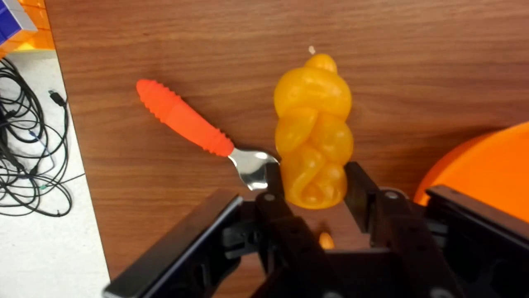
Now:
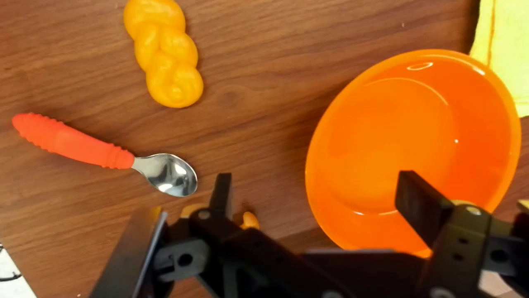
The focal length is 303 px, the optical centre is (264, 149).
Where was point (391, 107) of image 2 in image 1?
[518, 167]
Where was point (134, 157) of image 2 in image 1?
[233, 147]
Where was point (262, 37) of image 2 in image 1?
[399, 59]
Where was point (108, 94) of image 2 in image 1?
[228, 80]
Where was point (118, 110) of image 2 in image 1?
[232, 97]
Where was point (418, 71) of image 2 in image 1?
out of view
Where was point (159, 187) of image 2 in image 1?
[249, 184]
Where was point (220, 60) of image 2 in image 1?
[348, 72]
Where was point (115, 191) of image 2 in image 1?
[204, 175]
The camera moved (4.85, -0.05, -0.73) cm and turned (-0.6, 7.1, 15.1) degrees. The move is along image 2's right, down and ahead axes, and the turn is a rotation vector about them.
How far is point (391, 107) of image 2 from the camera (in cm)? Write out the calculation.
Same point in image 1: (518, 167)
Lens distortion: small
Corrected for the turn = (518, 167) rotated by (0.6, -7.1, -15.1) degrees = (456, 106)
Parallax in x = 456 - 391 = 65 px
Pixels from centre = 456 - 264 = 192 px
Depth = (focal length × move right - pixels from centre × move ahead) / parallax = (303 × 4.85 - 192 × (-0.73)) / 65 = (1469.55 - (-140.16)) / 65 = 1609.71 / 65 = 24.8 cm
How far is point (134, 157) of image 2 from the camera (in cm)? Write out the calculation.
Same point in image 1: (233, 147)
Lens distortion: small
Corrected for the turn = (233, 147) rotated by (0.6, -7.1, -15.1) degrees = (195, 157)
Parallax in x = 195 - 134 = 61 px
Pixels from centre = 195 - 264 = -69 px
Depth = (focal length × move right - pixels from centre × move ahead) / parallax = (303 × 4.85 - (-69) × (-0.73)) / 61 = (1469.55 - 50.37) / 61 = 1419.18 / 61 = 23.3 cm
